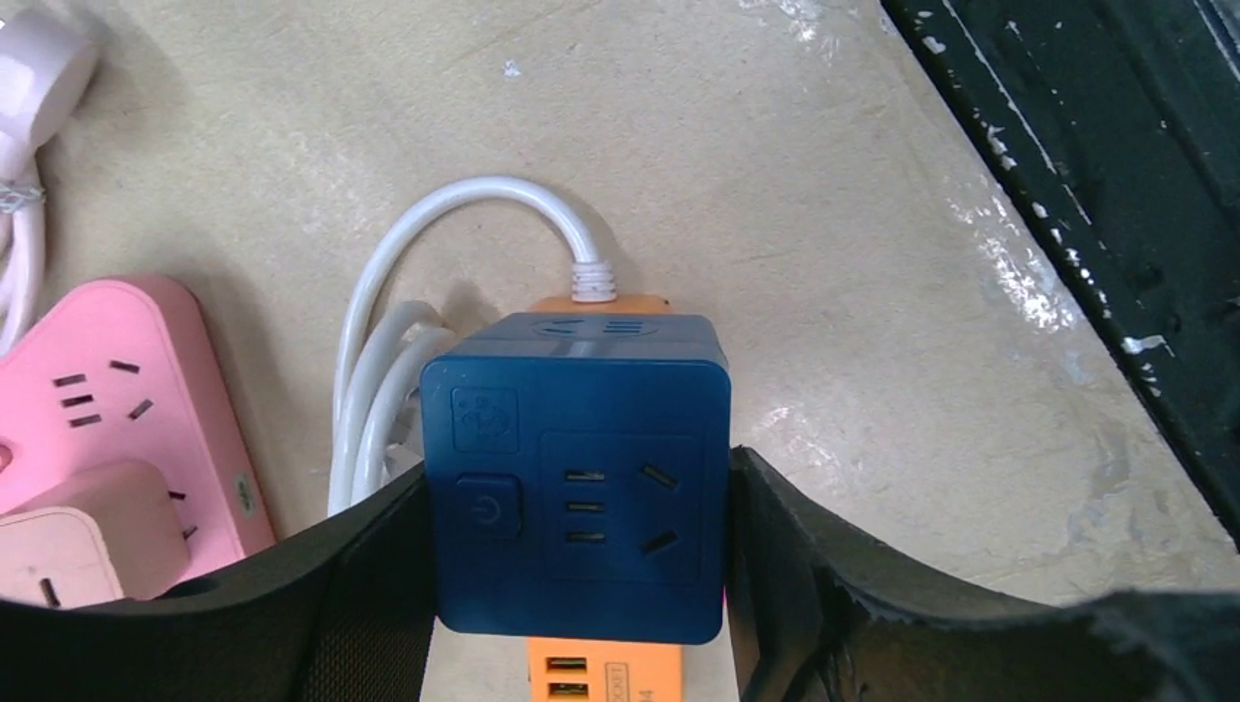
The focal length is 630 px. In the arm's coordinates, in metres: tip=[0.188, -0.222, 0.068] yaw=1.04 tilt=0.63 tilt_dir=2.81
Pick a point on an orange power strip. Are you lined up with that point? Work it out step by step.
Orange power strip: pixel (582, 672)
Where the gripper would land, going straight down: (596, 459)
Gap right in the picture ≈ -0.010 m
Gap up in the picture ≈ -0.084 m
Picture right, in the arm's axes = (cos(yaw), sin(yaw)) = (cos(1.04), sin(1.04)) = (0.506, 0.862)
Picture up, in the arm's axes = (-sin(yaw), cos(yaw)) = (-0.862, 0.506)
Move = gap right * picture right + gap up * picture up = -0.010 * (0.506, 0.862) + (-0.084) * (-0.862, 0.506) = (0.067, -0.051) m
Goal = tip + move = (0.188, -0.222) + (0.067, -0.051) = (0.255, -0.273) m
Length of the move = sqrt(0.067^2 + (-0.051)^2) = 0.084 m
Lined up (within 0.02 m)? 0.084 >= 0.02, so no
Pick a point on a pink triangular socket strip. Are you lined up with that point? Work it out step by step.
Pink triangular socket strip: pixel (114, 395)
Where the gripper would land, going straight down: (596, 459)
Gap right in the picture ≈ -0.150 m
Gap up in the picture ≈ 0.002 m
Picture right, in the arm's axes = (cos(yaw), sin(yaw)) = (cos(1.04), sin(1.04)) = (0.506, 0.862)
Picture up, in the arm's axes = (-sin(yaw), cos(yaw)) = (-0.862, 0.506)
Move = gap right * picture right + gap up * picture up = -0.150 * (0.506, 0.862) + 0.002 * (-0.862, 0.506) = (-0.078, -0.128) m
Goal = tip + move = (0.188, -0.222) + (-0.078, -0.128) = (0.110, -0.350) m
Length of the move = sqrt((-0.078)^2 + (-0.128)^2) = 0.150 m
Lined up (within 0.02 m)? 0.150 >= 0.02, so no
